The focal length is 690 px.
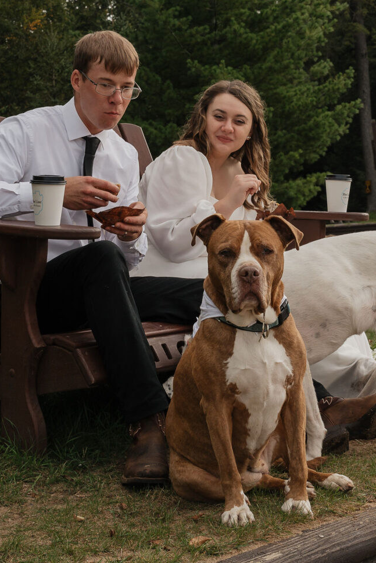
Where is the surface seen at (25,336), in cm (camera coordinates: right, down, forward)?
(-64, 22, 272)

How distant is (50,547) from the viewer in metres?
2.09

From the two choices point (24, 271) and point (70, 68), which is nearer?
point (24, 271)

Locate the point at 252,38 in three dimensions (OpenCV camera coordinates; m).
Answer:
(1.19, -4.50, 12.76)

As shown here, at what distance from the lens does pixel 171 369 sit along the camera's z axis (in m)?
2.90

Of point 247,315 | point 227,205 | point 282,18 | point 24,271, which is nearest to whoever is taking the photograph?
point 247,315

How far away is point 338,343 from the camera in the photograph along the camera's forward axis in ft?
9.47

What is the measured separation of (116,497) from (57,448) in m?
0.46

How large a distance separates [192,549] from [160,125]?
11.2 m

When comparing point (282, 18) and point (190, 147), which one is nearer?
point (190, 147)

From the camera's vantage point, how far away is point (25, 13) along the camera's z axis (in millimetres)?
15899

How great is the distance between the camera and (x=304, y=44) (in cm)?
1363

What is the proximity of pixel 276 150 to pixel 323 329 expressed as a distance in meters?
11.9

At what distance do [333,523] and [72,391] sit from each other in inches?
73.5

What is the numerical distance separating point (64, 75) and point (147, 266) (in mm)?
12632

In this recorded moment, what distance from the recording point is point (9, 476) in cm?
263

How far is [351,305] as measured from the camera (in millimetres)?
2828

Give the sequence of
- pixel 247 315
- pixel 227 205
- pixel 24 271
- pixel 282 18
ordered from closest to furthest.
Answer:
pixel 247 315 < pixel 24 271 < pixel 227 205 < pixel 282 18

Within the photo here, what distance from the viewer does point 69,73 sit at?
15.0m

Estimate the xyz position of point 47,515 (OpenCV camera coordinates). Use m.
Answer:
(-0.48, 0.80, 2.35)

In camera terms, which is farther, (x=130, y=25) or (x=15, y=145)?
(x=130, y=25)

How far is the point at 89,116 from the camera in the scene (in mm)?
3117

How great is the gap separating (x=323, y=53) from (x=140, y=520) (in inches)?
824
